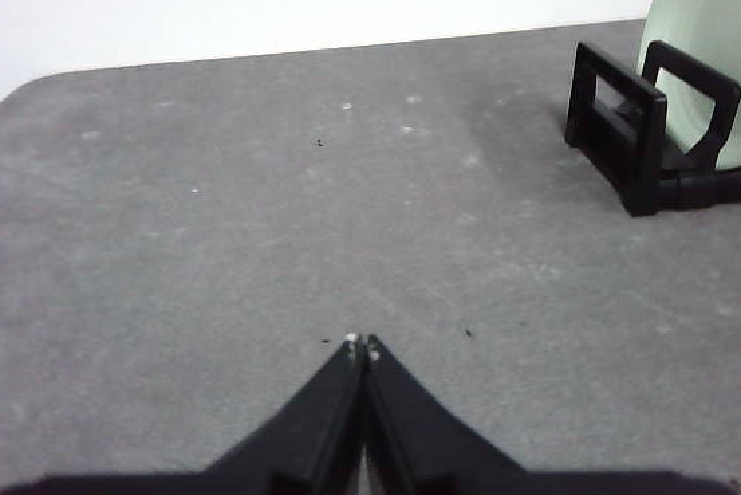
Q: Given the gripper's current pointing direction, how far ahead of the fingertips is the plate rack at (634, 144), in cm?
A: Approximately 27 centimetres.
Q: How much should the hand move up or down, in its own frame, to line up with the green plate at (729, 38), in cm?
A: Up: 5 centimetres.
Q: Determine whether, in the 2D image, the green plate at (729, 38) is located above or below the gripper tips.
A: Above.
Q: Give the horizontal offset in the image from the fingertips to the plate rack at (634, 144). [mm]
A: Right: 173 millimetres.
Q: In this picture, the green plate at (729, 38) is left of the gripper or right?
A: Right.
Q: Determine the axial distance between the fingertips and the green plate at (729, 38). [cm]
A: Approximately 34 centimetres.
